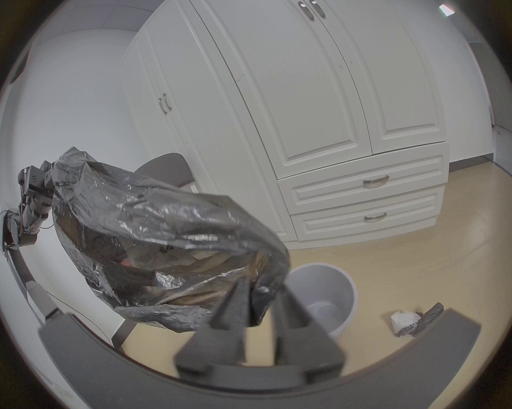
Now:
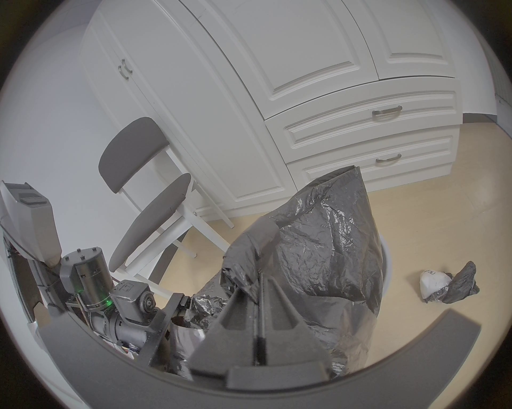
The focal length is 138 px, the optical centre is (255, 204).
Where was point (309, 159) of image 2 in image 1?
[309, 213]
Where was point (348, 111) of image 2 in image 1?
[344, 179]
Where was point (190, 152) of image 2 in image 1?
[210, 191]
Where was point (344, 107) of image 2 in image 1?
[341, 176]
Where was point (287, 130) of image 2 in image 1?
[294, 190]
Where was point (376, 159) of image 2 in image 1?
[365, 216]
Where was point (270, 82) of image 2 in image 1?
[285, 152]
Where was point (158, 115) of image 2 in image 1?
[189, 154]
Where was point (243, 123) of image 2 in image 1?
[260, 178]
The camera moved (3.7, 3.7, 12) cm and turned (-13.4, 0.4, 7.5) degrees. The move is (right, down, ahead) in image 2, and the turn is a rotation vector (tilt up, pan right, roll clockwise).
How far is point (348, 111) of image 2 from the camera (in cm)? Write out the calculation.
Same point in image 1: (344, 179)
Lens distortion: too large to triangulate
Depth by eye ≈ 32.5 cm
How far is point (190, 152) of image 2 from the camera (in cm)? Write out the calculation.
Same point in image 1: (210, 191)
Lens distortion: too large to triangulate
Depth by eye ≈ 60.8 cm
